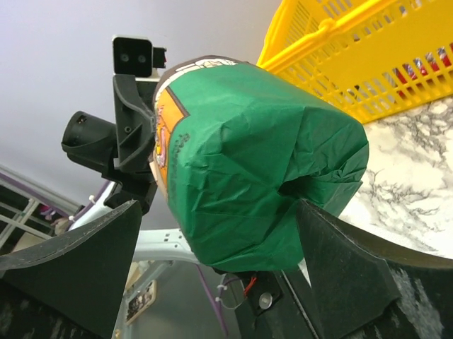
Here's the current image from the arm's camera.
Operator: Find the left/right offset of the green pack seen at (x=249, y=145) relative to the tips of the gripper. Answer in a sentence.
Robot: The arm's lateral step to align the jaws with the green pack seen at (x=249, y=145) is 1.5 centimeters to the right.
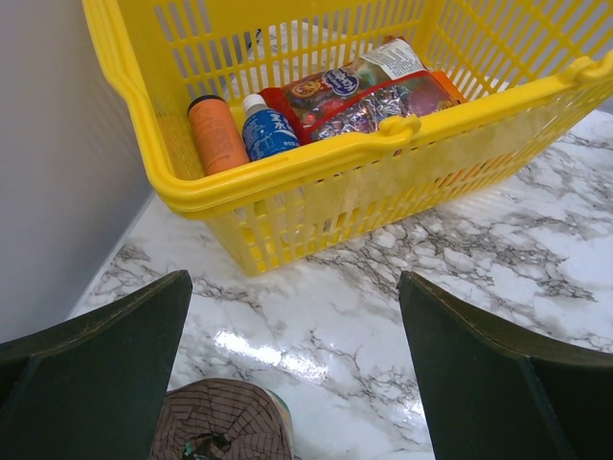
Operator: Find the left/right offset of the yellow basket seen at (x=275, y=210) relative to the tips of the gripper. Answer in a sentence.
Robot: The arm's lateral step to align the jaws with the yellow basket seen at (x=275, y=210) is 1.8 centimeters to the left.
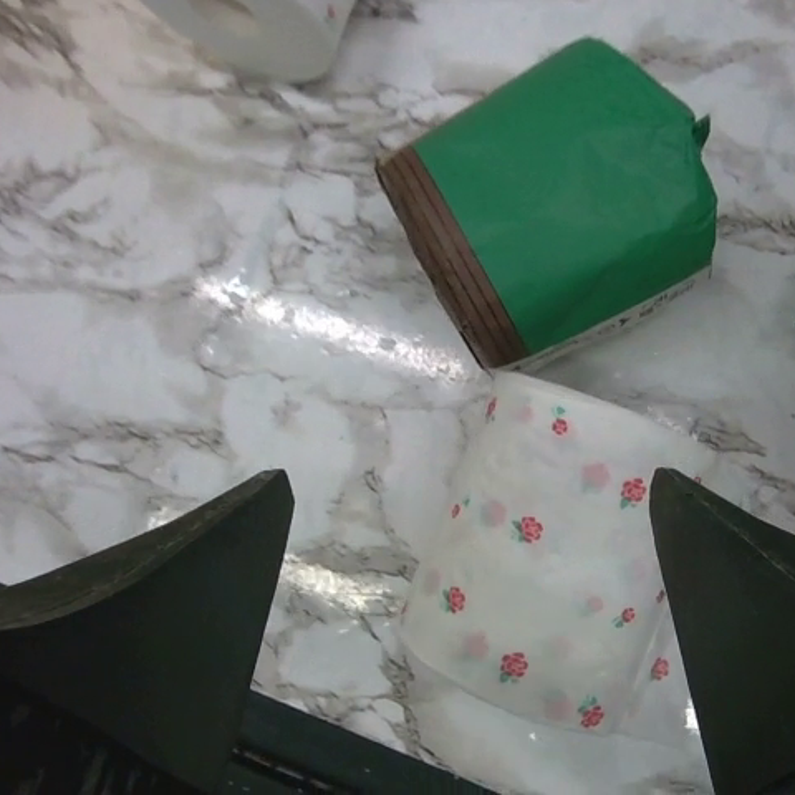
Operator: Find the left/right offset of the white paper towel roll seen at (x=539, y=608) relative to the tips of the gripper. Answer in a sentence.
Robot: The arm's lateral step to align the jaws with the white paper towel roll seen at (x=539, y=608) is 2.2 centimeters to the right.
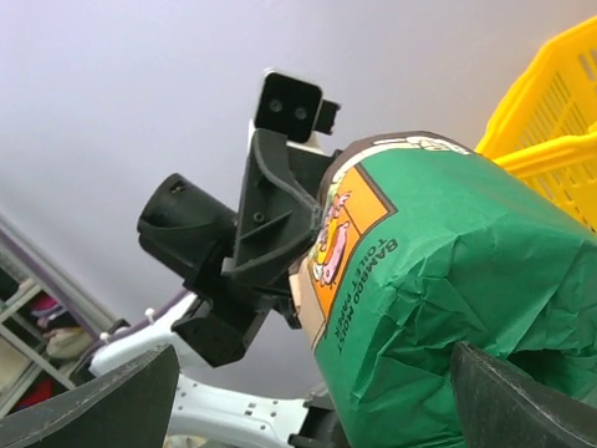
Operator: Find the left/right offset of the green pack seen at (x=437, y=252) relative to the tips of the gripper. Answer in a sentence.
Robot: The arm's lateral step to align the jaws with the green pack seen at (x=437, y=252) is 3.4 centimeters to the right.
